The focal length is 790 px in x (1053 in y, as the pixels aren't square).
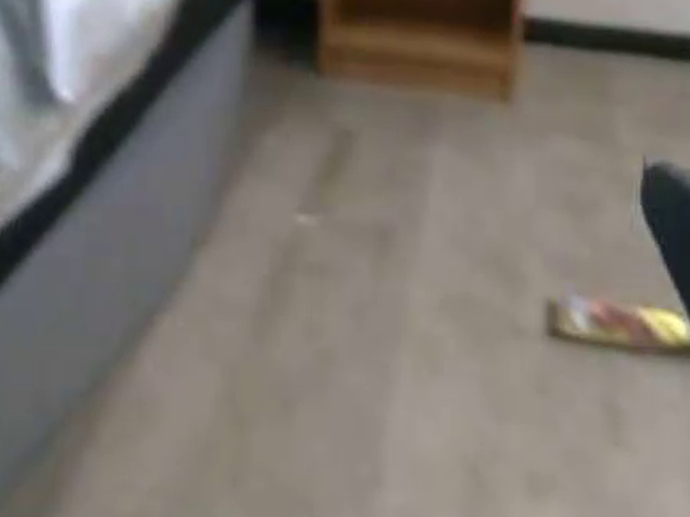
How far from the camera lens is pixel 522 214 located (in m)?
1.295

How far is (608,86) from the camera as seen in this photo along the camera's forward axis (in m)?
1.712

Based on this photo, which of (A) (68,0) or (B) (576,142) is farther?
(B) (576,142)

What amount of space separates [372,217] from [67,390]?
558mm

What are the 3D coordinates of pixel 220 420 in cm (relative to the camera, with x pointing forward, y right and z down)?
(90.0, -14.4, 13.7)

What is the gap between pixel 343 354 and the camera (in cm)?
100.3

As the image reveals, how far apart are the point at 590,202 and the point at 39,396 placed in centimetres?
90.4

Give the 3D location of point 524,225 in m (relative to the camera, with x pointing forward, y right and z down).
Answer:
(1.269, 0.270, -0.041)

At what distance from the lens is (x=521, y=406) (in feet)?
3.153

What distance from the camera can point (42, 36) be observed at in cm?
59.6

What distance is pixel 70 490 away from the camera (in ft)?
2.630

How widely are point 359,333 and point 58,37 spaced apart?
527 millimetres

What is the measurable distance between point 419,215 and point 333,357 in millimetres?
337

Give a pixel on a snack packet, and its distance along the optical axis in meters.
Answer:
[627, 323], 1.074 meters

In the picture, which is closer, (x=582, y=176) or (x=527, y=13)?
(x=582, y=176)

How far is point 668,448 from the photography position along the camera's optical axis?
0.933 m

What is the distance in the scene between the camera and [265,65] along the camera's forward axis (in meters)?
1.702

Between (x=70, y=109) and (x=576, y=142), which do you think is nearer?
(x=70, y=109)
